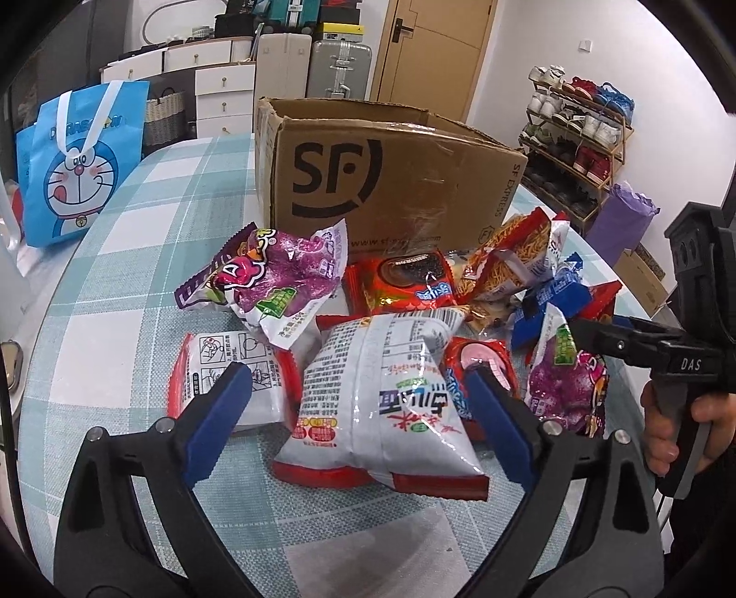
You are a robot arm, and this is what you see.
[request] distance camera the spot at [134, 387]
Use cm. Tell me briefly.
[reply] Estimated at 15.1cm.
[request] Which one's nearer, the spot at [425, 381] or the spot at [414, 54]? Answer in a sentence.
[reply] That's the spot at [425, 381].
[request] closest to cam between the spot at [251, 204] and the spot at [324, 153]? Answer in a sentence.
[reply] The spot at [324, 153] is closer.
